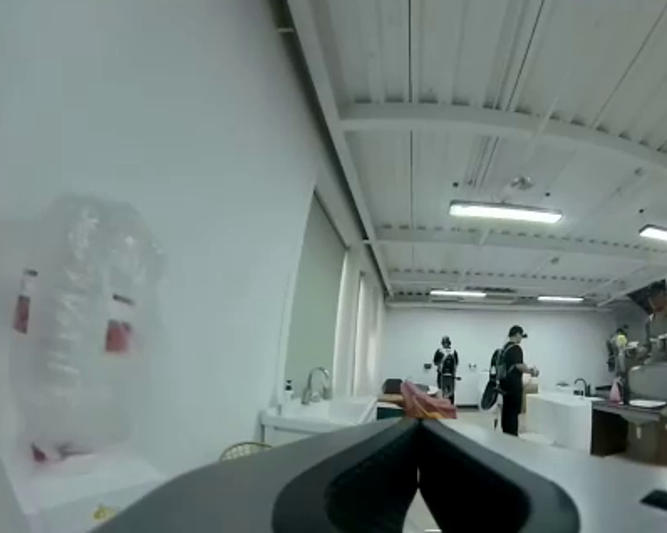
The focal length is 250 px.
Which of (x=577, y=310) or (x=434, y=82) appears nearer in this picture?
(x=434, y=82)

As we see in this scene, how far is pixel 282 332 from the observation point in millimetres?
1482

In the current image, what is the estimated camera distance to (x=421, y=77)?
1.431m

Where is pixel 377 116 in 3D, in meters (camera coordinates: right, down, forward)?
(0.253, -1.044, 1.642)

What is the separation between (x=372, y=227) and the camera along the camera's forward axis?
3.076 metres

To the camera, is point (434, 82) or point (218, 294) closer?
point (218, 294)

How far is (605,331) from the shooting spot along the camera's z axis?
2.788m

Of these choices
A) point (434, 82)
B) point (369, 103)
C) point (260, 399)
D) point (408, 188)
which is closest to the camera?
point (260, 399)

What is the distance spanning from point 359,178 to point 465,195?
3.669 feet

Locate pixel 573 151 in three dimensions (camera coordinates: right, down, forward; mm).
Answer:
(1908, -1077, 1432)

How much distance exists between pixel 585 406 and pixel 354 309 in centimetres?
308.1

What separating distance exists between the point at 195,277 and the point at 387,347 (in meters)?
3.904

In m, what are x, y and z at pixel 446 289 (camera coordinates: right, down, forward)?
(1.908, 0.368, 3.999)

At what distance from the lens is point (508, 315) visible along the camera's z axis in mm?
3689

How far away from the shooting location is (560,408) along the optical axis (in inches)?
76.51

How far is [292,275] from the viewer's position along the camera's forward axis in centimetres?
162.0

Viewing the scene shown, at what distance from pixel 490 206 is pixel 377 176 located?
1130 mm

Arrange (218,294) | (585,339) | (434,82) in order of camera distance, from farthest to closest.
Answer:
1. (585,339)
2. (434,82)
3. (218,294)

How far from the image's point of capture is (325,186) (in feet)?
7.359

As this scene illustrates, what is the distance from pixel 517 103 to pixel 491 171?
764 mm

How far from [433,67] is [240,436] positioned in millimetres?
2284

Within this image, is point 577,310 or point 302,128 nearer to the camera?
point 302,128

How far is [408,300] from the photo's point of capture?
14.260 feet
